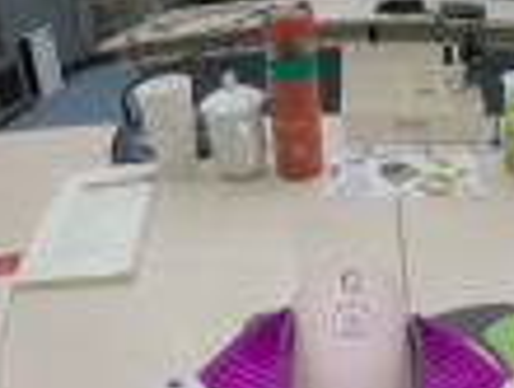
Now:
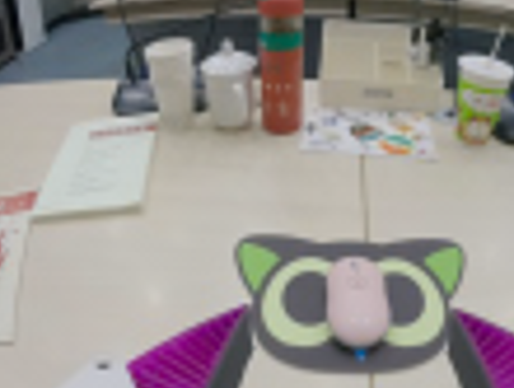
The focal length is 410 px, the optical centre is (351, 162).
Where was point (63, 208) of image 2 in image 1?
[46, 274]
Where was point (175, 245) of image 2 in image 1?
[171, 323]
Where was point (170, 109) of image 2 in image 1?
[169, 157]
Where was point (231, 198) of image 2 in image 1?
[239, 262]
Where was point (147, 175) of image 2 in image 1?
[142, 235]
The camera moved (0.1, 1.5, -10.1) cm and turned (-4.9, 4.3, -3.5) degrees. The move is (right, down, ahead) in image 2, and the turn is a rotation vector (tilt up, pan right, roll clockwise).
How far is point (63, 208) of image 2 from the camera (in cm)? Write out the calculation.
Match in image 1: (46, 274)
Lens distortion: too large to triangulate
Depth: about 44.7 cm
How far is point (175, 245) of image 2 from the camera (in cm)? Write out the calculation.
Match in image 1: (171, 323)
Lens distortion: too large to triangulate
Depth: about 43.6 cm
